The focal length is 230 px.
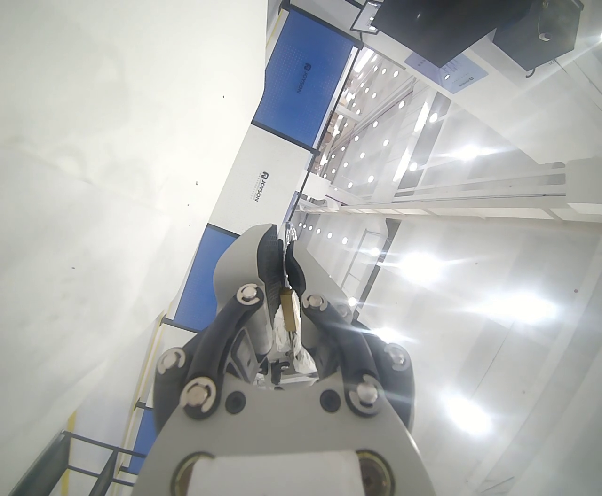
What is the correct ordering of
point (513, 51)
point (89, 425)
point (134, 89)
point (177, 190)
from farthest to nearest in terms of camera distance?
point (513, 51) → point (89, 425) → point (177, 190) → point (134, 89)

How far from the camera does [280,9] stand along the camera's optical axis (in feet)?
8.97

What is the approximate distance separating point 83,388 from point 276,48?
3798 mm

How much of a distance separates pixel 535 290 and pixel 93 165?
3789mm

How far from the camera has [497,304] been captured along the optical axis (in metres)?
2.75

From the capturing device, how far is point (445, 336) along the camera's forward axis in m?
3.21

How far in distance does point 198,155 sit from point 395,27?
2614mm

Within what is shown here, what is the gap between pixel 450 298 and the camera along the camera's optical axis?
3.30 metres

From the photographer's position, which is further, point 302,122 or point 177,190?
point 302,122

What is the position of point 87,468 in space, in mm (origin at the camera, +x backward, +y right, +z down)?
(-1940, -2047, 2202)

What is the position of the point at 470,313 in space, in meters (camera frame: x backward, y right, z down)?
(-2.998, 2.463, 0.898)

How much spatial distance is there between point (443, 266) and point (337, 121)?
5987 mm

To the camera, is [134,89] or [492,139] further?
[492,139]

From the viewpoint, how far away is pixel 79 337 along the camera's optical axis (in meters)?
0.20

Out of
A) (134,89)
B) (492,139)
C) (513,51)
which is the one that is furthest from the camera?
(492,139)

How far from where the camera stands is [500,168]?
3.19 m

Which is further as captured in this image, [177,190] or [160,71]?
[177,190]

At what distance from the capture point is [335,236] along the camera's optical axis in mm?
6667

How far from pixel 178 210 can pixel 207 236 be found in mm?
2975

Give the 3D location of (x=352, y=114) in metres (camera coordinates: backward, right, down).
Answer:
(-6.734, 1.822, -4.078)

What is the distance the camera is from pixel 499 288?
9.093 ft

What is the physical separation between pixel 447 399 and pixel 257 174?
4.05m

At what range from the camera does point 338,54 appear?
2905 millimetres
